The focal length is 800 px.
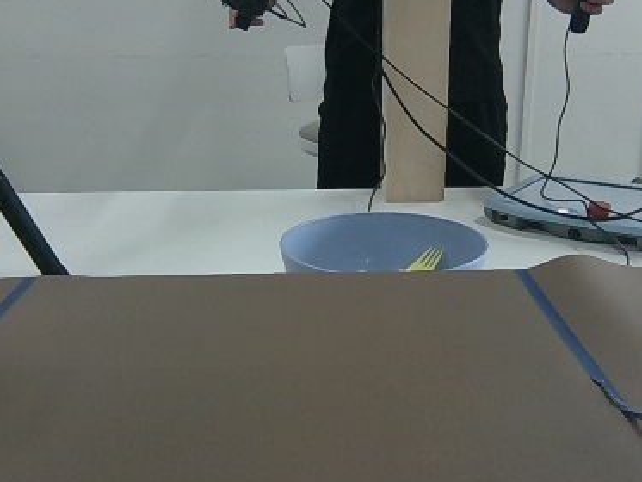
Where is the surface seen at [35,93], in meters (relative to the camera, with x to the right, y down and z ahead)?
(-0.852, -0.440, 2.436)

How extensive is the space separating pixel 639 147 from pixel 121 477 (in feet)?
8.191

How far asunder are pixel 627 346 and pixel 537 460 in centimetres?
15.5

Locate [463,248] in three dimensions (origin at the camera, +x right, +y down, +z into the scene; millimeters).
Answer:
(141, 8, 783)

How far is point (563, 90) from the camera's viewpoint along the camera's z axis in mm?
2511

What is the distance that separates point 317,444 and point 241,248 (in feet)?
2.099

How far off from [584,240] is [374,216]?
1.144ft

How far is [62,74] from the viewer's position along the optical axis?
7.947 feet

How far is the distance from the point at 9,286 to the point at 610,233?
28.06 inches

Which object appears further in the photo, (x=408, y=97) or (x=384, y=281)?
(x=408, y=97)

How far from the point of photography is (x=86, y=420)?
443 millimetres

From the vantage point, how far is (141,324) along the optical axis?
56.6 cm

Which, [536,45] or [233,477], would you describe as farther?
[536,45]

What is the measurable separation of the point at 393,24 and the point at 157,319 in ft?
2.429

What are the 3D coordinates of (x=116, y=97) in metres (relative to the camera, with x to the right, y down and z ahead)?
(-0.616, -0.434, 2.449)

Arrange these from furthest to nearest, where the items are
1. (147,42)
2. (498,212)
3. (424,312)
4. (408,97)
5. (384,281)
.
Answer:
(147,42)
(408,97)
(498,212)
(384,281)
(424,312)

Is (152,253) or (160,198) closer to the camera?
(152,253)

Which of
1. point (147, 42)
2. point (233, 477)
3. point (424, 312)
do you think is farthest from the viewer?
point (147, 42)

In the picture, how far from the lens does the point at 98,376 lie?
0.491 metres

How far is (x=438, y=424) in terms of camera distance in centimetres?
43.1

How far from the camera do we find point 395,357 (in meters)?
0.509

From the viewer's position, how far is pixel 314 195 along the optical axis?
1.287m

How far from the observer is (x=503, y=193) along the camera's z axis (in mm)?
1077
